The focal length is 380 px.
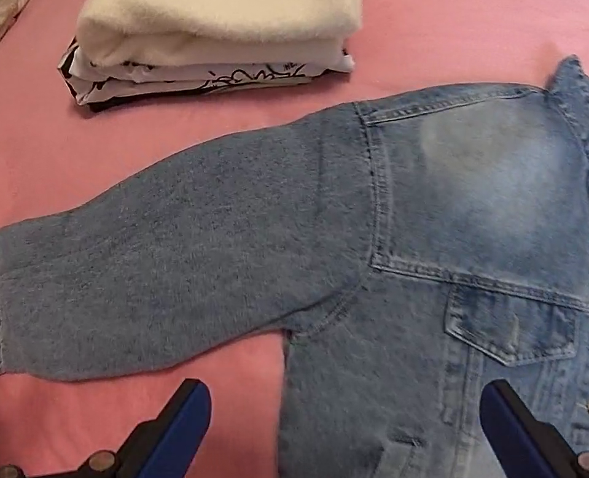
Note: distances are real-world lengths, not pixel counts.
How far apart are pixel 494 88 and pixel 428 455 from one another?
35.5 centimetres

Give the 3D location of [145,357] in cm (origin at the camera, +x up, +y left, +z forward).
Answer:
(-9.4, 12.6, 28.1)

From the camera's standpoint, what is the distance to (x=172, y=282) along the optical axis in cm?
30.3

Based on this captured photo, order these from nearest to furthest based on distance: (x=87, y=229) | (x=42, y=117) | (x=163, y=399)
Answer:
(x=163, y=399) → (x=87, y=229) → (x=42, y=117)

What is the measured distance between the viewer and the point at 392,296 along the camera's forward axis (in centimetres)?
28.1

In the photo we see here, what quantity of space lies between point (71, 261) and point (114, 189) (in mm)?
83

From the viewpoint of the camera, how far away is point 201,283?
0.298 m

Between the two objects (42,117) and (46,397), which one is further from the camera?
(42,117)

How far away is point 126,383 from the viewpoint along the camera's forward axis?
28.8 cm

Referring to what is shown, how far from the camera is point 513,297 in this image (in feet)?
0.875

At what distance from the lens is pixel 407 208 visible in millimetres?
298

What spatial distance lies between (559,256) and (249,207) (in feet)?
0.918

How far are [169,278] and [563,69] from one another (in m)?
0.461

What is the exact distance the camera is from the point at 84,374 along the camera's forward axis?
0.284m

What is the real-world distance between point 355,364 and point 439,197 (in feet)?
0.509

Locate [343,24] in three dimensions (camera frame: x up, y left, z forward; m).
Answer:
(0.181, -0.035, 0.273)

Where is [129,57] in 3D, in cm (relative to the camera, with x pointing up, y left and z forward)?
(18.2, 16.9, 31.6)

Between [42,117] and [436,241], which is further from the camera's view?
[42,117]

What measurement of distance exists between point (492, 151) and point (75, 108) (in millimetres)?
475

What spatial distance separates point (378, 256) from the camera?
28.9cm

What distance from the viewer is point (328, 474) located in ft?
0.804

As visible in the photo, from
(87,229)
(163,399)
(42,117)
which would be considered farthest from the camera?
(42,117)

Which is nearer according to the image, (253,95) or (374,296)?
(374,296)
